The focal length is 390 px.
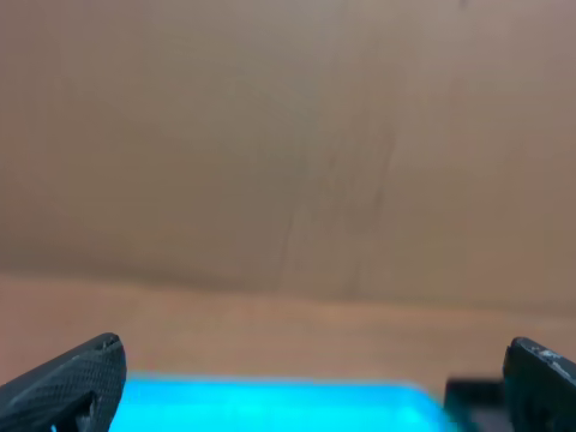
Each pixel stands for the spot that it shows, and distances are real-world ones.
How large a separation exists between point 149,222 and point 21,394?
569 mm

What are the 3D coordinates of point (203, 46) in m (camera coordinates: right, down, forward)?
(-0.114, -0.230, 0.536)

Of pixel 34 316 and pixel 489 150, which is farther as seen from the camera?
pixel 489 150

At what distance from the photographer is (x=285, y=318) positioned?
0.564 m

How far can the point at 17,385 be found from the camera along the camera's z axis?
0.231ft

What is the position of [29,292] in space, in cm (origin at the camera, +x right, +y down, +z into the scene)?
(-33.0, 9.8, 51.9)

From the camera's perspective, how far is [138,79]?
54.1cm

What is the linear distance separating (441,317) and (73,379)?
670 millimetres

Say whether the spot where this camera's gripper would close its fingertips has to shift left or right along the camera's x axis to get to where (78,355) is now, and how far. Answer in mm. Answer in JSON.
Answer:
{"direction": "left", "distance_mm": 48}

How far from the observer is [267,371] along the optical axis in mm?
447

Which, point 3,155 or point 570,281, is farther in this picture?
point 570,281

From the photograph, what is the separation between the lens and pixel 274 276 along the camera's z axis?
2.214 ft

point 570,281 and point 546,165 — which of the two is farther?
point 570,281

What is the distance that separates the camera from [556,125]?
2.184ft

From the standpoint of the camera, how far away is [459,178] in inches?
26.35

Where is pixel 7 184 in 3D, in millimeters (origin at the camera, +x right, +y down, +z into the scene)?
(-389, -44, 568)

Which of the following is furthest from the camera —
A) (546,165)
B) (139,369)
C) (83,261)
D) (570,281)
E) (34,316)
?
(570,281)

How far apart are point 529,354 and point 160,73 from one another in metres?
0.559

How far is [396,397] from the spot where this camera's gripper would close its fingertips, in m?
0.396

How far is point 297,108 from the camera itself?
581 millimetres

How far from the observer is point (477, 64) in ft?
1.973

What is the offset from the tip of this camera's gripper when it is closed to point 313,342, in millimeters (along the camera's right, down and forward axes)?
(29, 135, 424)

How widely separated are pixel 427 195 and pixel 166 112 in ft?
1.457

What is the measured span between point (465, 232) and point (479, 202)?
6.2cm

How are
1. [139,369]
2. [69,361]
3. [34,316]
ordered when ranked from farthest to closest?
1. [34,316]
2. [139,369]
3. [69,361]

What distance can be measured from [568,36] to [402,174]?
35.7cm

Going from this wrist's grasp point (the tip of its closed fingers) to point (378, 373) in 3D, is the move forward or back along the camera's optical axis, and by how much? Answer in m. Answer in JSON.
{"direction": "forward", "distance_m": 0.381}
